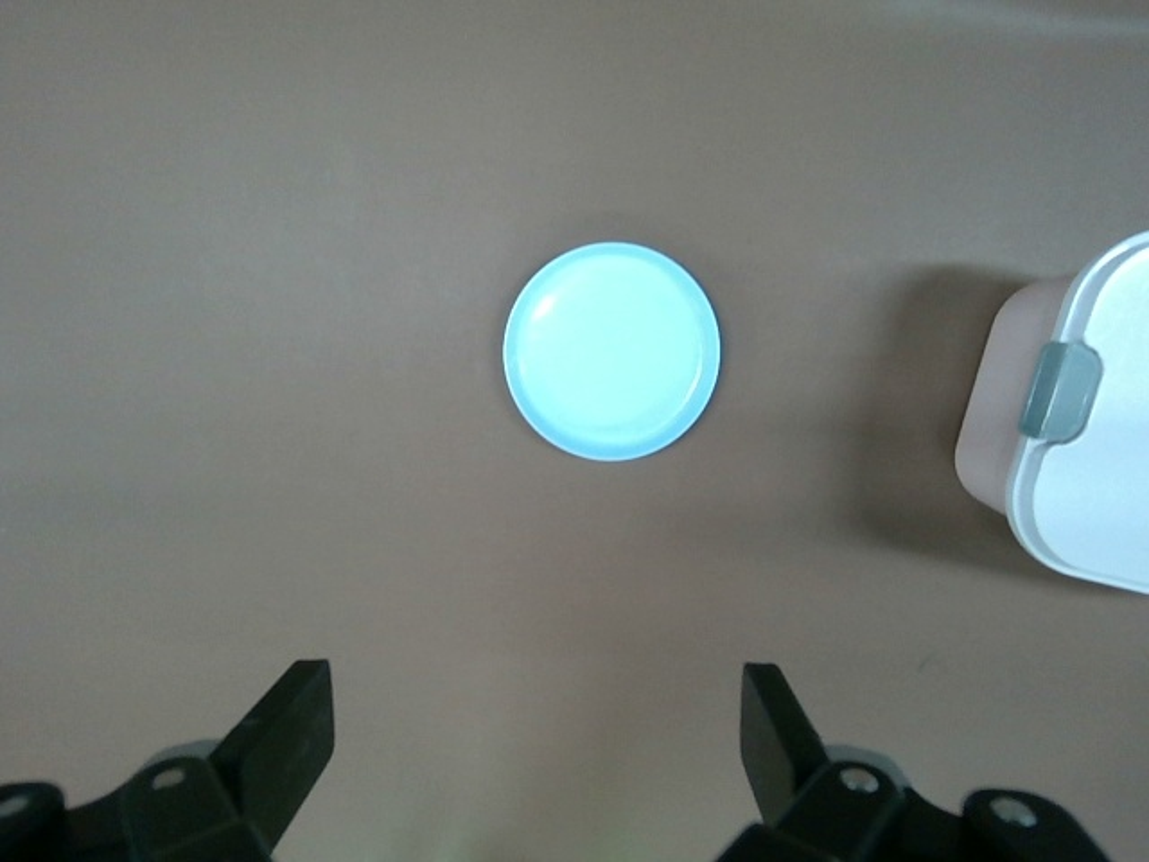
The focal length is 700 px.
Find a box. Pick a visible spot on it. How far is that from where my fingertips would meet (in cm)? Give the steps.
Where the fingertips would meet: pixel (536, 702), depth: about 16.4 cm
Box: pixel (1078, 431), depth: about 45.7 cm
Ahead = object depth - fingertip depth = 45.7 - 16.4 = 29.3 cm
Right of the fingertips: about 34.0 cm
Down from the fingertips: about -6.7 cm
Total distance = sqrt(ahead^2 + right^2 + down^2) = sqrt(29.3^2 + 34.0^2 + (-6.7)^2) = 45.4 cm
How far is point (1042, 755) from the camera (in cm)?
65.8
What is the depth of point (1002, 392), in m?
0.535
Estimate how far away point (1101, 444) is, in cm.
46.0
